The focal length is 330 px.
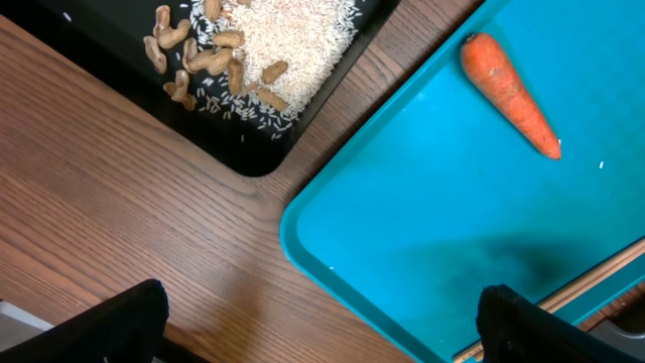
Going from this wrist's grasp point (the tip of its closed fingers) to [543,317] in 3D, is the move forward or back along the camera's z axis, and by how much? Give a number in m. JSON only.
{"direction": "back", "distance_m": 0.023}

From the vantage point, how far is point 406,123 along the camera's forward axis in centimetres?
27.6

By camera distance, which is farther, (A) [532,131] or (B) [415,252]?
(B) [415,252]

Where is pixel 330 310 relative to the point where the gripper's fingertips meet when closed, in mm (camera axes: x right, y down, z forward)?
(8, 101, 249)

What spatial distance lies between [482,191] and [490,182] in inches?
0.42

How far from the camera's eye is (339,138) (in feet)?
0.930

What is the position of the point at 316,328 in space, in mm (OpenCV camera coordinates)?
(-7, 157, 352)

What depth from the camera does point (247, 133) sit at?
0.916ft

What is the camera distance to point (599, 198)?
0.978 ft

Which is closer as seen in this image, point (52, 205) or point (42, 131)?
point (42, 131)

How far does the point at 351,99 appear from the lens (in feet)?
0.895

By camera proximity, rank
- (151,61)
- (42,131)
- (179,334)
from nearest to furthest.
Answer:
1. (151,61)
2. (42,131)
3. (179,334)

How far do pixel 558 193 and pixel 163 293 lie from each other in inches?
13.04

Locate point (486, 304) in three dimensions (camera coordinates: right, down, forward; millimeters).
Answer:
(46, 34, 92)

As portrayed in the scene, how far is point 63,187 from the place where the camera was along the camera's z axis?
0.298 metres

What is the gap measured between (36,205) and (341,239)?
0.943 ft

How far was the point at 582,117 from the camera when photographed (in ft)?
0.897

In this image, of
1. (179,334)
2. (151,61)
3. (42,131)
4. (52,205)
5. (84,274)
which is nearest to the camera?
(151,61)

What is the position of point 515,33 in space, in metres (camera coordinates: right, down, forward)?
(0.149, -0.116, 0.252)

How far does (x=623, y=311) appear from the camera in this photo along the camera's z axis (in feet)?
1.132

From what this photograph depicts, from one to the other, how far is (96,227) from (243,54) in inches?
8.62

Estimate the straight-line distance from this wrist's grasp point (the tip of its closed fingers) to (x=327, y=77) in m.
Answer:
0.204

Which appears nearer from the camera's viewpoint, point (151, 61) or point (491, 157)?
point (151, 61)

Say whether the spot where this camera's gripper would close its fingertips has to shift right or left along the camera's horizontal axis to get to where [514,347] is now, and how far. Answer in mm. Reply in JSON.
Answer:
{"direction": "right", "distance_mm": 48}

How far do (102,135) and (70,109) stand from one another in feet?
0.104

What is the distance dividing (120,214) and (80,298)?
0.116 meters

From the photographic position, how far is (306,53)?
0.255 meters
